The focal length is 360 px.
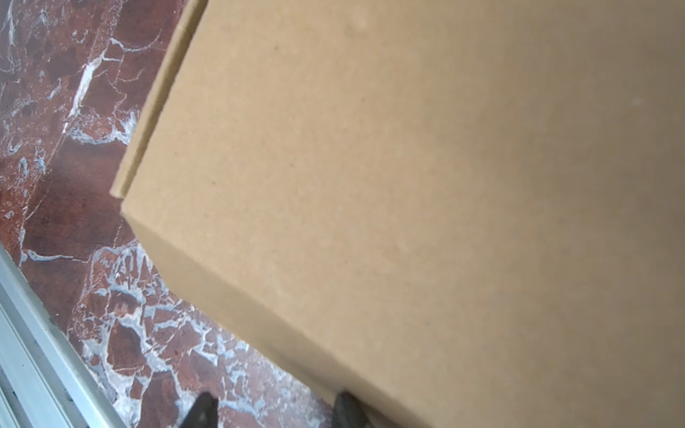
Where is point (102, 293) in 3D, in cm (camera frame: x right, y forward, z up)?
(-12.2, 16.2, -3.8)

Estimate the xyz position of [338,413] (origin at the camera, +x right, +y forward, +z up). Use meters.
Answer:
(-0.002, 0.093, -0.047)

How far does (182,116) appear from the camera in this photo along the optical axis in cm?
9.0

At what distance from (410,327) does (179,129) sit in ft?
0.239

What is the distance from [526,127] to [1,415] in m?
0.271

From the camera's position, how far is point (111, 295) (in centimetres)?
16.0

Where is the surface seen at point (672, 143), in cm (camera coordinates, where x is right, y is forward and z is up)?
(5.7, 7.7, 1.2)

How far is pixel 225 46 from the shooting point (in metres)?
0.089

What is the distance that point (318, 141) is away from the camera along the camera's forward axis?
0.273 feet

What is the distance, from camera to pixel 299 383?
0.127m

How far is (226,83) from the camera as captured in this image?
0.088 metres

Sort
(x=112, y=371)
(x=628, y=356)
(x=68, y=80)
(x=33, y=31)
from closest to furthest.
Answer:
(x=628, y=356), (x=112, y=371), (x=68, y=80), (x=33, y=31)

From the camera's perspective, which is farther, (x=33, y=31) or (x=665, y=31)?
(x=33, y=31)

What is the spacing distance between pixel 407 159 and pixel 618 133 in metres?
0.038

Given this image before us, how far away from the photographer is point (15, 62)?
225 millimetres

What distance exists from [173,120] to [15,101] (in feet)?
0.765

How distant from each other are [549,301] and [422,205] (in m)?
0.027

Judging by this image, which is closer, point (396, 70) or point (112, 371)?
point (396, 70)

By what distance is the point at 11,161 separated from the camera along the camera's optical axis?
206mm

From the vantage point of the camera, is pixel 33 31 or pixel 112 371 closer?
pixel 112 371

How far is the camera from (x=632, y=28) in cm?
7.9

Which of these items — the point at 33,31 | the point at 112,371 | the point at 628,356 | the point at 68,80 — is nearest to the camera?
the point at 628,356
